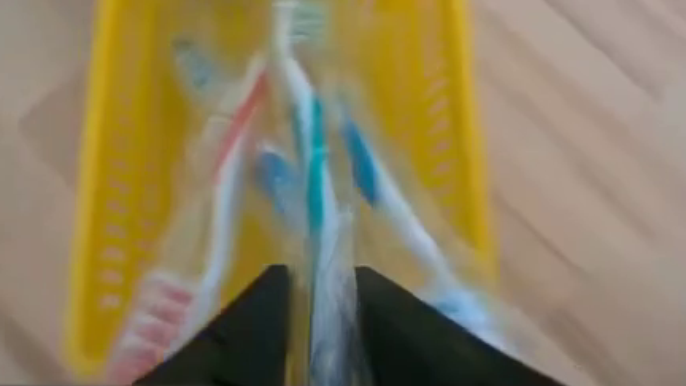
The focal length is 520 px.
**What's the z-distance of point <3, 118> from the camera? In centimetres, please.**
19.2 centimetres

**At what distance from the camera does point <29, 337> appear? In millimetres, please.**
173 millimetres

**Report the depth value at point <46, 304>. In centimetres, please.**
17.6 centimetres

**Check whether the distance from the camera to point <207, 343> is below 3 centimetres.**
no

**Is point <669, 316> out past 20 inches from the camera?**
no

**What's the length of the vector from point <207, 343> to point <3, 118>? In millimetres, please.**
178 millimetres

